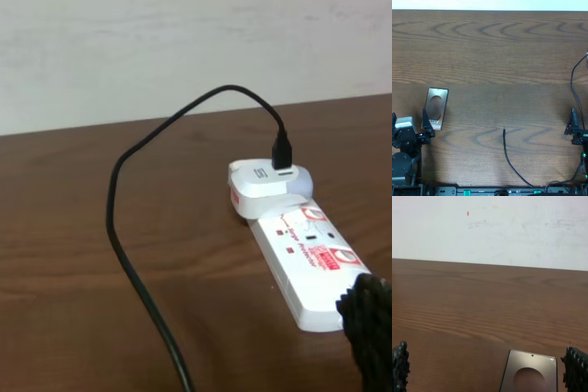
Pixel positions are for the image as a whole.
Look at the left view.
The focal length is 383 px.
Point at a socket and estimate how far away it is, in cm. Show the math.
Pixel: (304, 257)
Edge pixels: (277, 283), (350, 247)
Span in pixels = sqrt((350 - 277)**2 + (283 - 247)**2) = 81 px
Physical span ~ 6.6 cm
Distance = focal length * physical span / span in pixels = 383 * 6.6 / 81 = 31.2 cm
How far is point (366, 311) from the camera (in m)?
0.09
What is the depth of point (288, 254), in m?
0.30
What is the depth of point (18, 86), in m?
0.59
